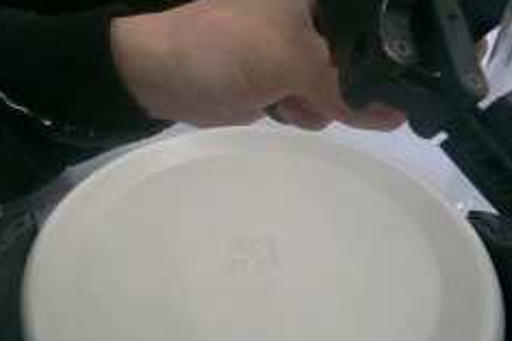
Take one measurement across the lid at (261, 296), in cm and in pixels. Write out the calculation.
Physical span: about 7.4 cm
Opposite edges: (22, 296), (500, 296)
Apparent span = 500 - 22 = 478 px
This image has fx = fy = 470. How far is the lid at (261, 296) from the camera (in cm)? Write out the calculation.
Distance = focal length * physical span / apparent span = 470 * 7.4 / 478 = 7.3 cm
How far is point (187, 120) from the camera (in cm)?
23.2
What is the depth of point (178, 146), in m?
0.10
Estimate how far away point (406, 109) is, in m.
0.13
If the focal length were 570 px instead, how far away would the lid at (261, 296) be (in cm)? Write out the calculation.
Distance = focal length * physical span / apparent span = 570 * 7.4 / 478 = 8.8 cm
